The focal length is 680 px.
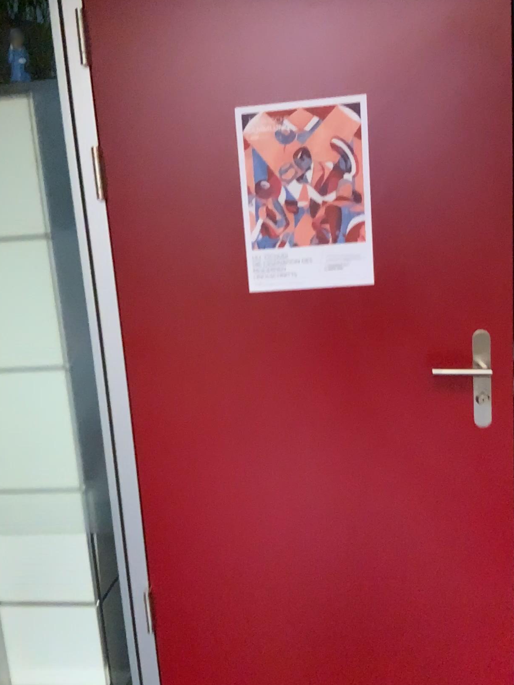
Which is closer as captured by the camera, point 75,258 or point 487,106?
point 487,106

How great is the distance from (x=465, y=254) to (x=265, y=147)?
0.52 metres

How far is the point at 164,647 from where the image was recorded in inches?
72.5

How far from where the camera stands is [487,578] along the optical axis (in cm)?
167

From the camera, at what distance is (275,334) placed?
5.36 feet

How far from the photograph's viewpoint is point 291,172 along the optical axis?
1548 millimetres

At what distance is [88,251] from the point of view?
1660 mm

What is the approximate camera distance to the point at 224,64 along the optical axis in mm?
1528

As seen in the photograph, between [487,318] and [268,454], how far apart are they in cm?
62

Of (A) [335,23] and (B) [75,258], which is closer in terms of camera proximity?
(A) [335,23]

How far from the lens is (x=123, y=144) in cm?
160

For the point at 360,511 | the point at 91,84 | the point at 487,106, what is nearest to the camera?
the point at 487,106

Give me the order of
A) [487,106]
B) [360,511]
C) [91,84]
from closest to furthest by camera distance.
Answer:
1. [487,106]
2. [91,84]
3. [360,511]

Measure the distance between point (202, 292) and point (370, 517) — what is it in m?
0.69

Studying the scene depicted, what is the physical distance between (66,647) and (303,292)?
51.4 inches

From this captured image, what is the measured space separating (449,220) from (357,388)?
0.44 m

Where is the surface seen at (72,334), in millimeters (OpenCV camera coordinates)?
(-498, -22, 1844)

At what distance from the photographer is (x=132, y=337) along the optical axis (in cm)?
169

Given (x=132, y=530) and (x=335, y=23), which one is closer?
(x=335, y=23)

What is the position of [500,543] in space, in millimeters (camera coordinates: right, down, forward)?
(594, 490, 1647)

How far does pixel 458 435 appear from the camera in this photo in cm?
162

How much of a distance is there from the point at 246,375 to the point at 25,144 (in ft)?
2.68

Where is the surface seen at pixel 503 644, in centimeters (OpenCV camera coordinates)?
(62, 76, 169)
